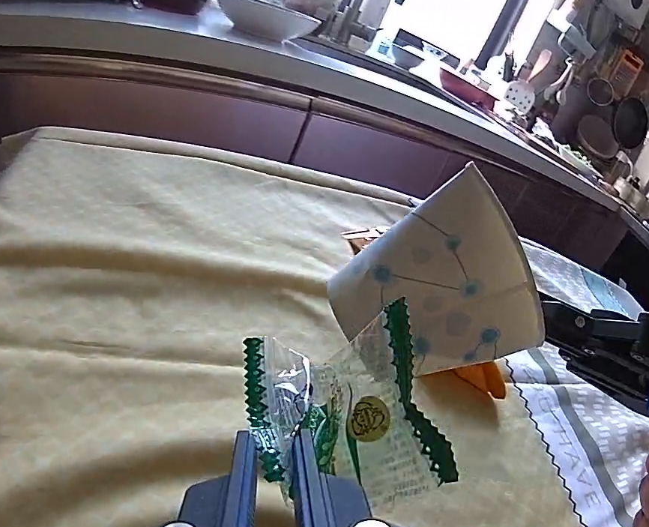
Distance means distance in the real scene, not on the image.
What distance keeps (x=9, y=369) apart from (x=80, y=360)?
0.035m

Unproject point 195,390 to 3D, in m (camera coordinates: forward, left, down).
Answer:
(0.203, 0.060, 0.059)

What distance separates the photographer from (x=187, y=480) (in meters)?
0.162

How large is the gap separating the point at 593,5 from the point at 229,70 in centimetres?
178.2

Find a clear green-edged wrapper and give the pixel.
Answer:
(341, 420)

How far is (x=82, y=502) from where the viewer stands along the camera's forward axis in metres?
0.134

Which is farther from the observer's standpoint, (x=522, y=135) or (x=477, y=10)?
(x=477, y=10)

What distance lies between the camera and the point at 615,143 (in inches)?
70.80

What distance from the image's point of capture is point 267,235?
1.131 ft

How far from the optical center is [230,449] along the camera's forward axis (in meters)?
0.182

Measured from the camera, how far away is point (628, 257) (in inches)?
57.13

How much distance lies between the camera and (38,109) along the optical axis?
475mm

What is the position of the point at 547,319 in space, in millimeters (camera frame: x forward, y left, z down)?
(196, -104, 23)

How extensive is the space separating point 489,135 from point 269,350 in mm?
899

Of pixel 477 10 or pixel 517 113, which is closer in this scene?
pixel 517 113

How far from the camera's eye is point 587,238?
1496 millimetres

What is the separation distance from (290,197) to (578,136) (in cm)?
202.4

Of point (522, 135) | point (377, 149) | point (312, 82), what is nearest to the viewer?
point (312, 82)
